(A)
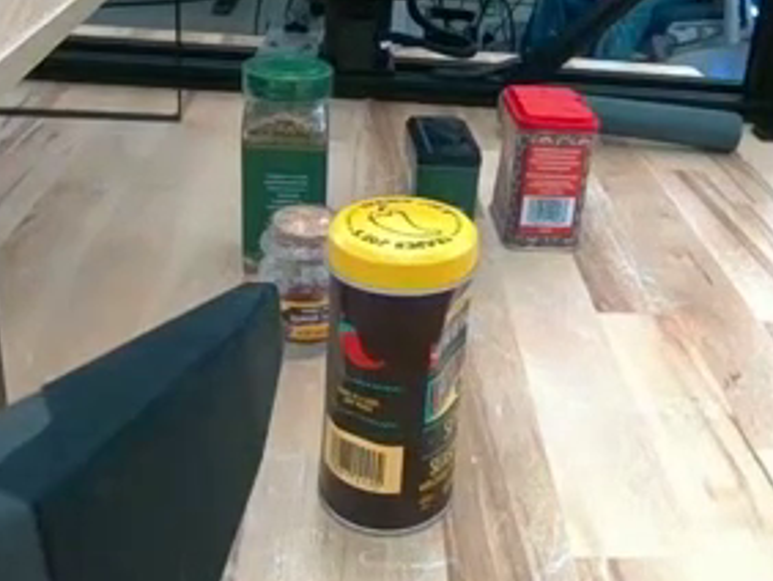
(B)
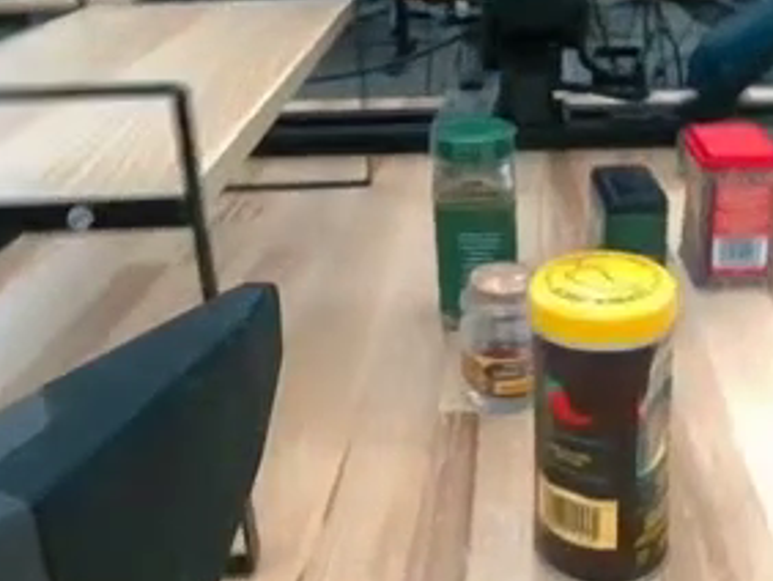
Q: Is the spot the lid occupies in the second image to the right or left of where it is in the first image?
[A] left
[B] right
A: B
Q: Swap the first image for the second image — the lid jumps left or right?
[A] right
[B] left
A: A
